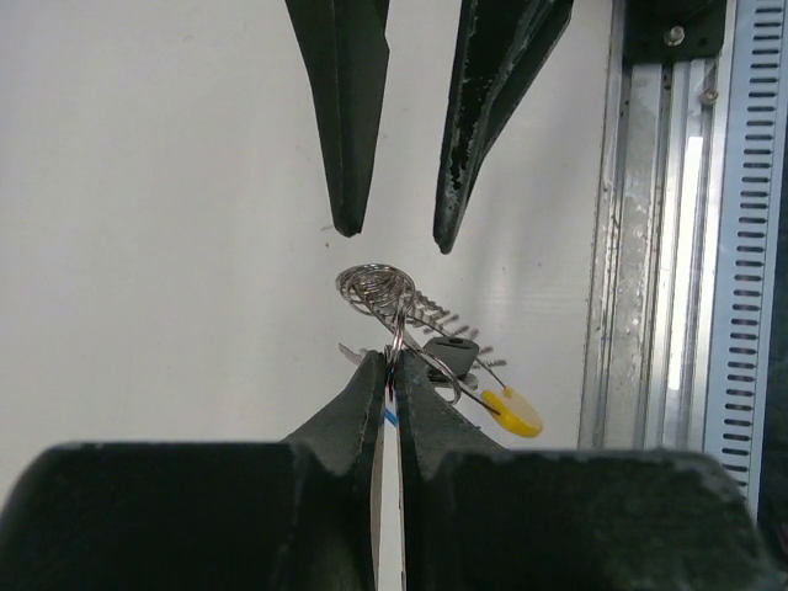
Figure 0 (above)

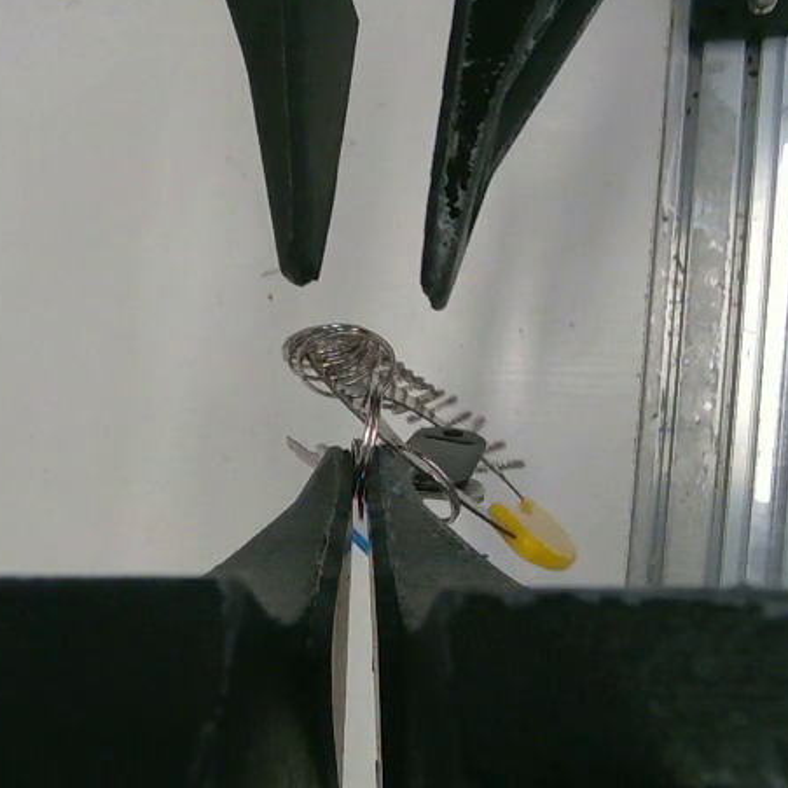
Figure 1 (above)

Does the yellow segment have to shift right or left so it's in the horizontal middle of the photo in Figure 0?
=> Left
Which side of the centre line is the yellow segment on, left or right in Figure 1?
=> Right
